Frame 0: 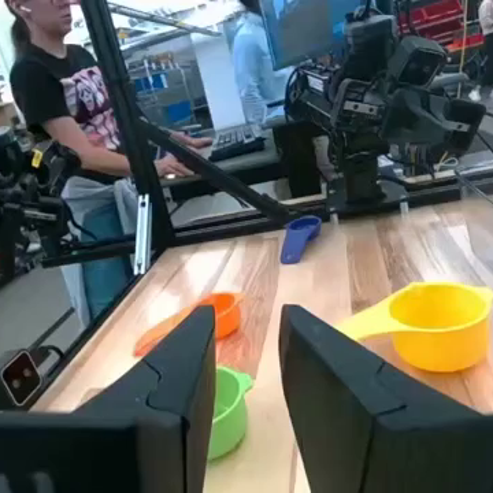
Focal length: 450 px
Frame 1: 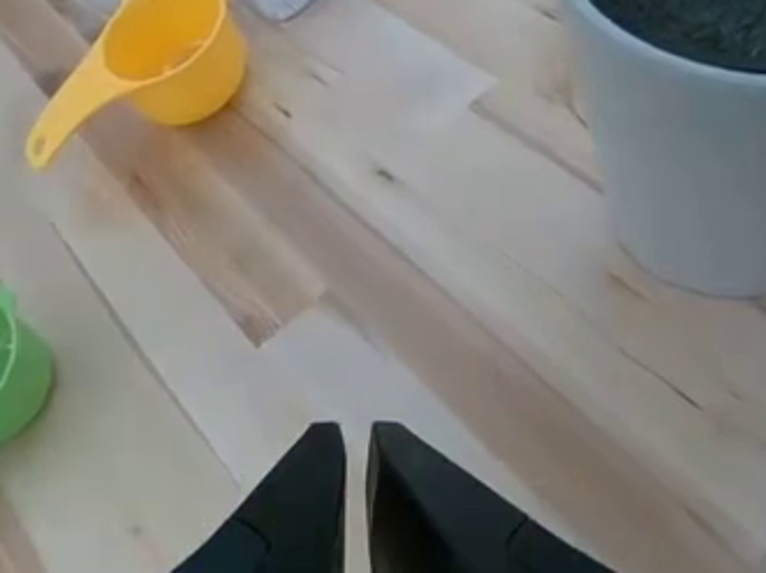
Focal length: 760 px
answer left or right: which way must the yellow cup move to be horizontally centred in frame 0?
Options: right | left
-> left
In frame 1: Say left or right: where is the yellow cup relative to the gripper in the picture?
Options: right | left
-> left
